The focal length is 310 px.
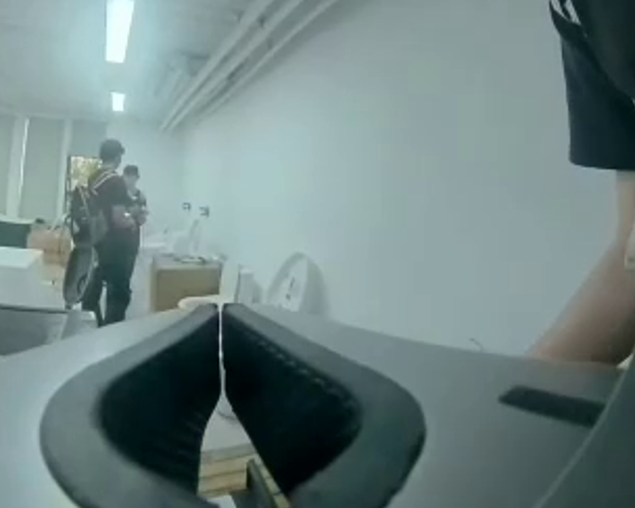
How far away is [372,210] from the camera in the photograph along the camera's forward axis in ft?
5.817

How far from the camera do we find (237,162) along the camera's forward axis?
309.0cm

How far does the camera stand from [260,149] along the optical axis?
2.706 m

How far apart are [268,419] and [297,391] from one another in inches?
0.75

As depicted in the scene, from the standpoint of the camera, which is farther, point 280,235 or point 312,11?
point 280,235

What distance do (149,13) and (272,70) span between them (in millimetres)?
1206

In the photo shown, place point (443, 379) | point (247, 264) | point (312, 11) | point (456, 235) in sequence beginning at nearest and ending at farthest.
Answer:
point (443, 379) → point (456, 235) → point (312, 11) → point (247, 264)

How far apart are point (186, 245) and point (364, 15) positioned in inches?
134.93

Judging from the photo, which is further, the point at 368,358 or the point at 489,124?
the point at 489,124

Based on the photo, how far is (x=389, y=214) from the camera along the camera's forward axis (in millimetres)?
1689

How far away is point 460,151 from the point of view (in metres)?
1.320

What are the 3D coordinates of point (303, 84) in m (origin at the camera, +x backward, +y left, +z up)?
(-2.109, 0.045, 1.214)

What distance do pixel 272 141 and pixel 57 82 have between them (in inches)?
132.21

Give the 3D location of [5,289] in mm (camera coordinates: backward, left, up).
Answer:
(-1891, 2517, -509)

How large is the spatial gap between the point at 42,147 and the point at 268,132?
3.759 m

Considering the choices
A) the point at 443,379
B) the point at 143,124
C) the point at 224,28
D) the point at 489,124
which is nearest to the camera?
the point at 443,379

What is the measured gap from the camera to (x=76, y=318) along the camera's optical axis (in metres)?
0.515

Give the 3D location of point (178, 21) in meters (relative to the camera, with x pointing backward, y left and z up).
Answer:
(-2.025, 1.102, 1.976)

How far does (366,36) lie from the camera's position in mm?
1574

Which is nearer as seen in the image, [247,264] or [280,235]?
[280,235]

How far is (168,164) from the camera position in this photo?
4.289 meters

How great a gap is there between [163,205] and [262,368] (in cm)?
498.1

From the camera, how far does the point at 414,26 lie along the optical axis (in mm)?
1327
